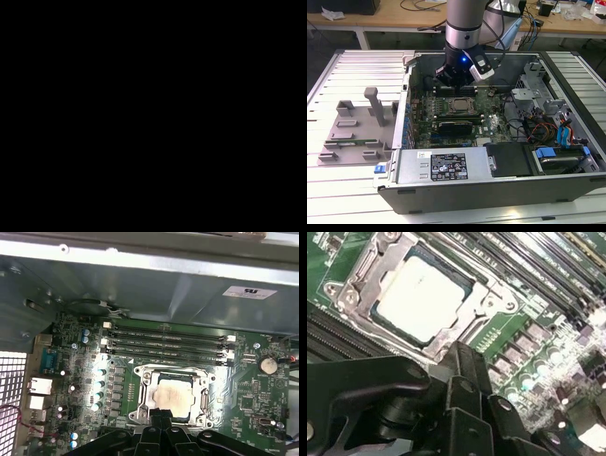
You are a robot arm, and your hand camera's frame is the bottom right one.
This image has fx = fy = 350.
Q: Where along the depth axis is pixel [331, 290], counting from the camera? (in cm) Round it. Number only.
A: 22
Q: Relative to the camera, is pixel [578, 270] nearer than pixel [568, 412]? (Y/N)
A: Y
Q: Can you tell me which is farther away, pixel [573, 295] or pixel [476, 373]?
A: pixel [573, 295]
Q: Range to the cpu at [422, 298]? (in cm) Round it. Number only.
A: 21
Q: How far from the camera would you say pixel [435, 273] is? (in cm) Round it. Number only.
A: 20
Q: Depth of pixel [422, 359] from the viewer? (in cm) Round it. Number only.
A: 23
